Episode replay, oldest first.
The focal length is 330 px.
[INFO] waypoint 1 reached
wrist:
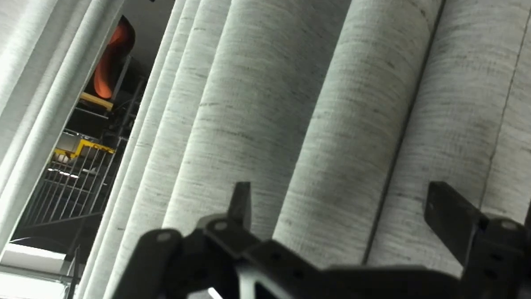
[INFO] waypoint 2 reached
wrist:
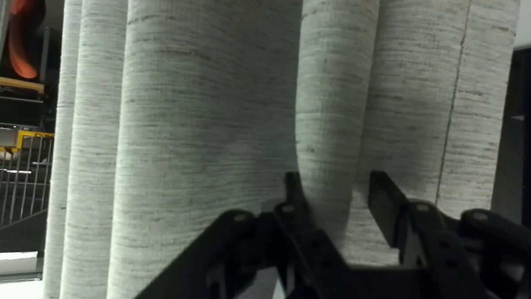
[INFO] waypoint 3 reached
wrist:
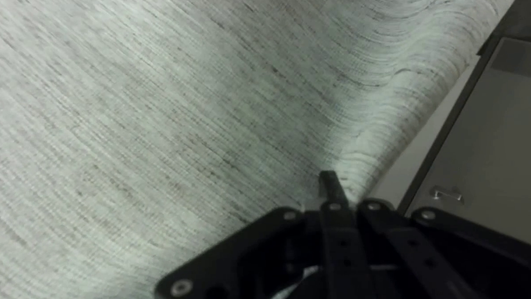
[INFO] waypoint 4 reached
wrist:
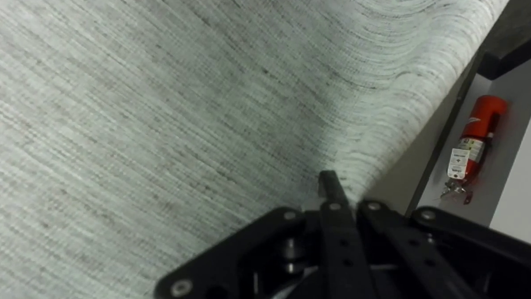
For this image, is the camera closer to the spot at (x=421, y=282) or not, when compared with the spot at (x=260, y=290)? Yes.
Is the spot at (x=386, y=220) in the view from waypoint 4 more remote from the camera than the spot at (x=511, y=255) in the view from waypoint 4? Yes.
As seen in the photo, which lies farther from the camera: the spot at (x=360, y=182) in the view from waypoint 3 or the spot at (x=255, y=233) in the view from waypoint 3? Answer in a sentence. From the camera's viewpoint, the farther of the spot at (x=360, y=182) in the view from waypoint 3 and the spot at (x=255, y=233) in the view from waypoint 3 is the spot at (x=360, y=182) in the view from waypoint 3.
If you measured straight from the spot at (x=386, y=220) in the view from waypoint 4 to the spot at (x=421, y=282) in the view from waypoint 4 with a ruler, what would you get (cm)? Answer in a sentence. Going straight from the spot at (x=386, y=220) in the view from waypoint 4 to the spot at (x=421, y=282) in the view from waypoint 4 covers 3.6 cm.
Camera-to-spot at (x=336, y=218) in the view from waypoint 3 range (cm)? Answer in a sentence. By my estimate, the spot at (x=336, y=218) in the view from waypoint 3 is 11.8 cm from the camera.
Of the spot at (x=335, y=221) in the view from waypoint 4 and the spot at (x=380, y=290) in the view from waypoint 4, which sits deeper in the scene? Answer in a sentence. Of the spot at (x=335, y=221) in the view from waypoint 4 and the spot at (x=380, y=290) in the view from waypoint 4, the one with the larger depth is the spot at (x=335, y=221) in the view from waypoint 4.
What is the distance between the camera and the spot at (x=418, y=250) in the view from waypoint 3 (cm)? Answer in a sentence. The distance from the camera to the spot at (x=418, y=250) in the view from waypoint 3 is 9.3 cm.
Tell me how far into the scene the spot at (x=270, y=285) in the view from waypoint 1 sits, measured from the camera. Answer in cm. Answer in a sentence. Looking through the camera, the spot at (x=270, y=285) in the view from waypoint 1 is about 8.4 cm away.
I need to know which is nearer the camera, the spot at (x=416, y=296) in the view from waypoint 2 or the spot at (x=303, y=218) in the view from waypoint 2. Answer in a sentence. Depth-wise, of the spot at (x=416, y=296) in the view from waypoint 2 and the spot at (x=303, y=218) in the view from waypoint 2, the nearer is the spot at (x=416, y=296) in the view from waypoint 2.
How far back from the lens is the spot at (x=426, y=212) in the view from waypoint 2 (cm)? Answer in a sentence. The camera is separated from the spot at (x=426, y=212) in the view from waypoint 2 by 12.1 cm.
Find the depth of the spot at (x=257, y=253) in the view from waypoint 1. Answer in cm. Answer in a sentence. Looking through the camera, the spot at (x=257, y=253) in the view from waypoint 1 is about 9.3 cm away.
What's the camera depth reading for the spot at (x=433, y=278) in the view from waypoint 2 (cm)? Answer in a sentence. The estimated depth of the spot at (x=433, y=278) in the view from waypoint 2 from the camera is 8.2 cm.
